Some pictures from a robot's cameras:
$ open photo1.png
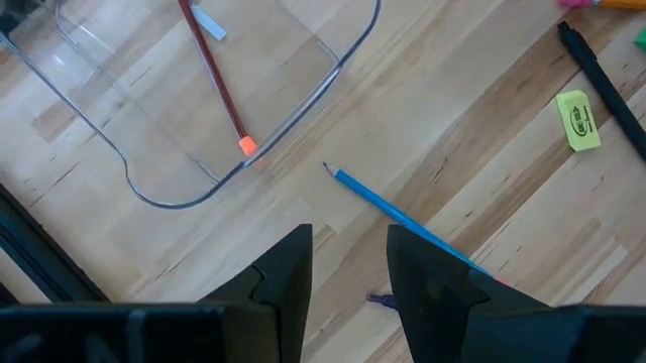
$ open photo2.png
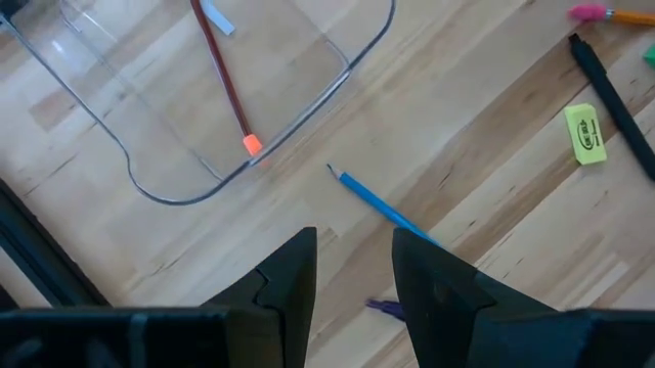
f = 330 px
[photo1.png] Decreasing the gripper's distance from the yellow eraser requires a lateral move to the right.
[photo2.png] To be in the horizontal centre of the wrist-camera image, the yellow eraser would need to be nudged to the left.
